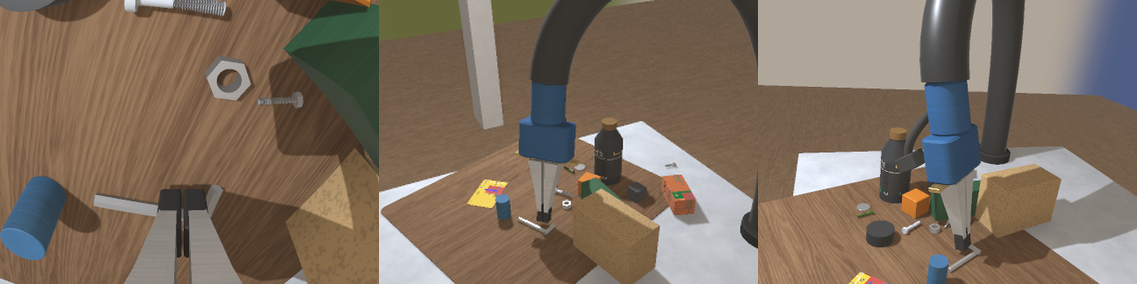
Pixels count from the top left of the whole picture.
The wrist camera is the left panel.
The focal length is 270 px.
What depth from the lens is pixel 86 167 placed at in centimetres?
13.5

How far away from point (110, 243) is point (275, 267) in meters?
0.133

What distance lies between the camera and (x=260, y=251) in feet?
0.599

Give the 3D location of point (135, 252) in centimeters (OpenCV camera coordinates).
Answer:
(-3.8, 7.8, 17.6)

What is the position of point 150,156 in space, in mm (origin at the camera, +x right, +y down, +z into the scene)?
(-19, 7, 134)

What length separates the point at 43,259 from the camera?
18.1cm

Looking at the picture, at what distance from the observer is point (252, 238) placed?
17.3 centimetres

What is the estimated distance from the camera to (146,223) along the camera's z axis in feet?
0.525

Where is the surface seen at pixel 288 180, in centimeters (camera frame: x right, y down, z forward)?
(5.7, 2.1, 14.7)

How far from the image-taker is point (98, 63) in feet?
0.353

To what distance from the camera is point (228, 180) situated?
145mm

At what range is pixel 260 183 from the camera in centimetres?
14.7

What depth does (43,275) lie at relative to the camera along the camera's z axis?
195mm
